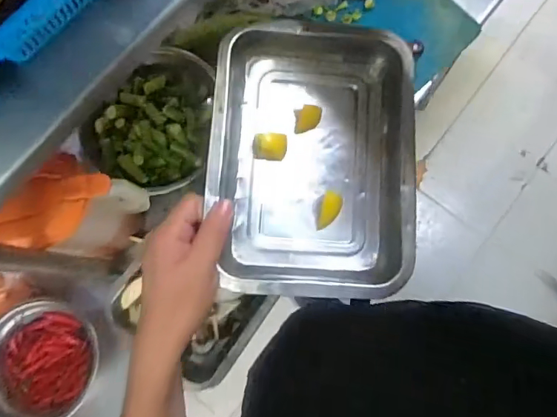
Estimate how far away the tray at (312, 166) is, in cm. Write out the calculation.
Edges: (310, 23), (310, 297)
True span ~ 25.7 cm
Span in the image = 297 - 23 = 274 px
Focal length ~ 490 px
Depth = focal length * true span / span in the image = 490 * 25.7 / 274 = 46.0 cm
